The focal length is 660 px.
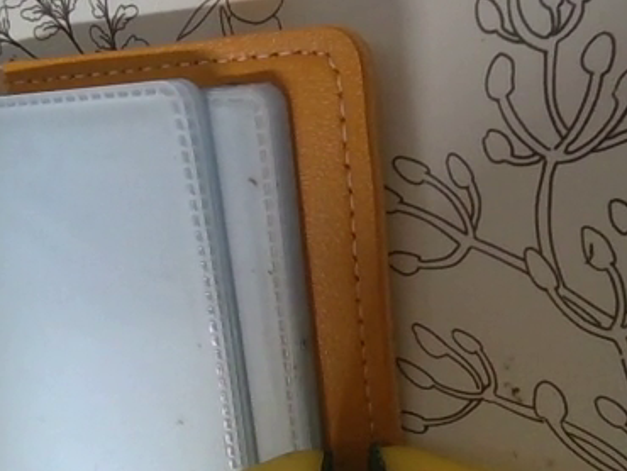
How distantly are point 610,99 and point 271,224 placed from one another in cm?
4.3

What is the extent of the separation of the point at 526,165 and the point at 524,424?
0.113 feet

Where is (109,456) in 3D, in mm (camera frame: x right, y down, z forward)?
(-31, 34, 103)

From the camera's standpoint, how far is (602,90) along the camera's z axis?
7.5 centimetres

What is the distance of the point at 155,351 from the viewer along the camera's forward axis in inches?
3.70

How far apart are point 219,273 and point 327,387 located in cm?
2.1

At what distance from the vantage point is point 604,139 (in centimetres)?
7.6

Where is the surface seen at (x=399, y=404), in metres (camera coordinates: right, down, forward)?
(0.012, 0.024, 0.092)

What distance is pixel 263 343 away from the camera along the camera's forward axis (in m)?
0.089

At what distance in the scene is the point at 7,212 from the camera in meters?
0.100

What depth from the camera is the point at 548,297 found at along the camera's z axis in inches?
3.23

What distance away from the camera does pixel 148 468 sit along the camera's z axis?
10.0 centimetres

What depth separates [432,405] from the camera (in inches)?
3.60

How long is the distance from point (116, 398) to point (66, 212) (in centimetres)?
2.8

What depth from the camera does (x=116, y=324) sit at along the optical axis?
0.096m

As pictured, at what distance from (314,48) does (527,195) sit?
3.2 cm

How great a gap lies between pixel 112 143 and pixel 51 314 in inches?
1.18

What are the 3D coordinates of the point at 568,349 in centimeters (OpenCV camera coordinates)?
(3.2, 1.4, 8.2)
